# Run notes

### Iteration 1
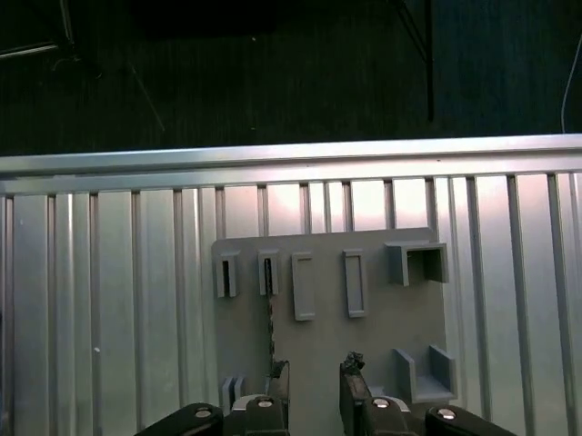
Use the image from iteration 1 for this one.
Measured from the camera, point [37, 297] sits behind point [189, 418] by 9 in.

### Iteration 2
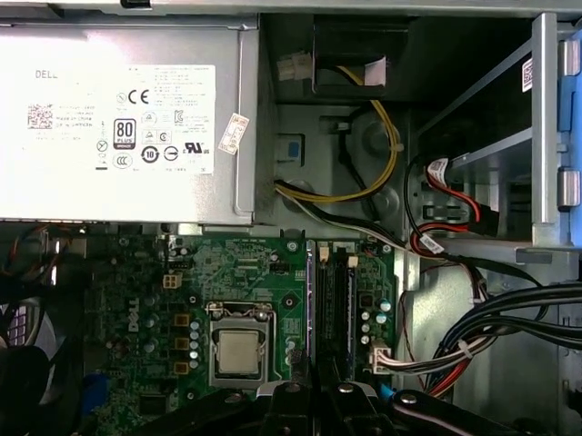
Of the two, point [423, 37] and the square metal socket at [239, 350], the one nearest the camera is point [423, 37].
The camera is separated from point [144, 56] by 6 in.
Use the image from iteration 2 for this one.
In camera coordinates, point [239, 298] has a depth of 11 in.
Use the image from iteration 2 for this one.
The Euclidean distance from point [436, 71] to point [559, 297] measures 6 in.
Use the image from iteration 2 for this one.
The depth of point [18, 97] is 6 in.
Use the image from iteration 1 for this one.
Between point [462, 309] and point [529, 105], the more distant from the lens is point [529, 105].
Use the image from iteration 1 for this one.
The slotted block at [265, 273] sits 12 in from the camera.
